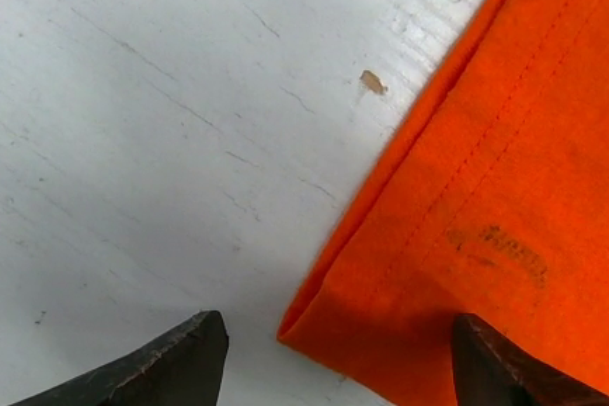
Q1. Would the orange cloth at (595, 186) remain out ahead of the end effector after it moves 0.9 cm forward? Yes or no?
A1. yes

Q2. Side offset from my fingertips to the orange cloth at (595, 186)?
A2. 6.6 cm right

